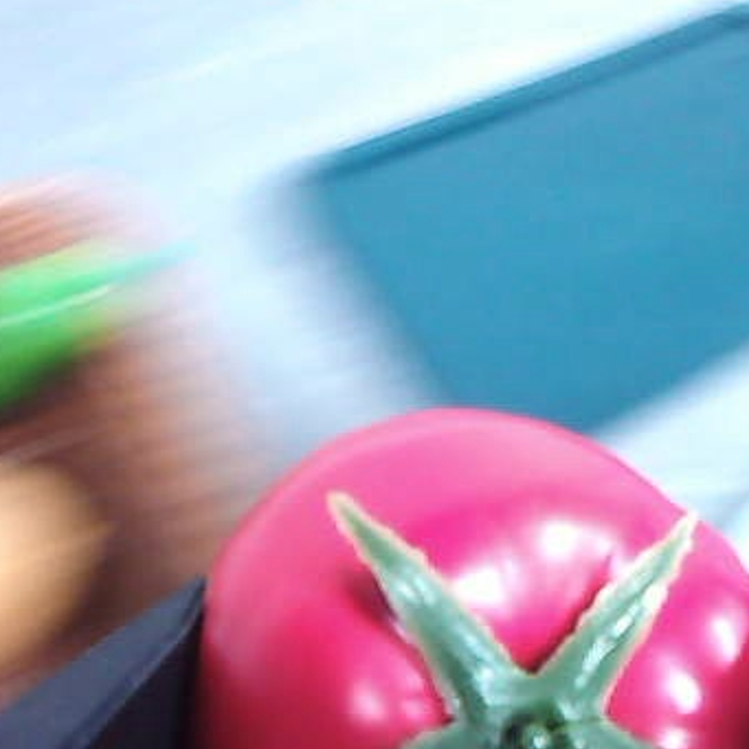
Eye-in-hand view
how far is the tomato at x=488, y=660 away from the gripper tips My estimate: 2.6 cm.
